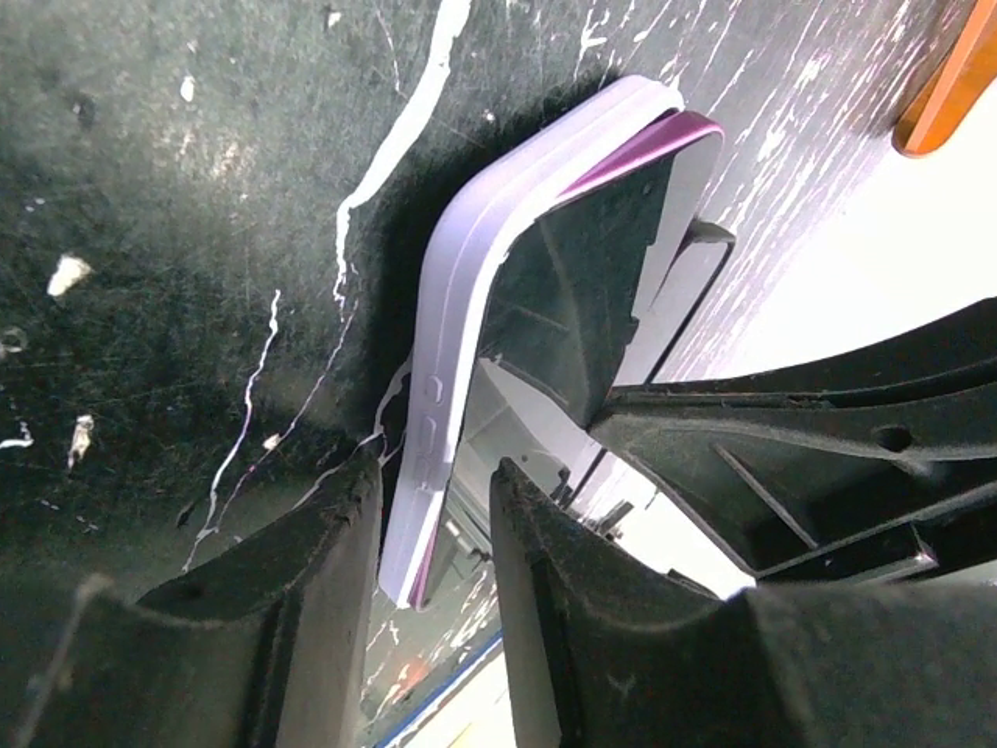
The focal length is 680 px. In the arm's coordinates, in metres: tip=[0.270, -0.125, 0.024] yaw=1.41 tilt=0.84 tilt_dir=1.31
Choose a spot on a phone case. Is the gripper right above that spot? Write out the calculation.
Phone case: at (455, 312)
Where the gripper would land: (430, 460)
Gap right in the picture: about 0.005 m
Gap up in the picture: about 0.046 m
Picture right, in the arm's axes = (cos(yaw), sin(yaw)) = (cos(1.41), sin(1.41)) = (0.160, 0.987)
Picture up, in the arm's axes = (-sin(yaw), cos(yaw)) = (-0.987, 0.160)
Move = gap right * picture right + gap up * picture up = 0.005 * (0.160, 0.987) + 0.046 * (-0.987, 0.160) = (-0.045, 0.012) m
Goal = tip + move = (0.270, -0.125) + (-0.045, 0.012) = (0.225, -0.113) m
Distance to move = sqrt((-0.045)^2 + 0.012^2) = 0.047 m
Lined up (within 0.02 m)? 0.047 >= 0.02, so no
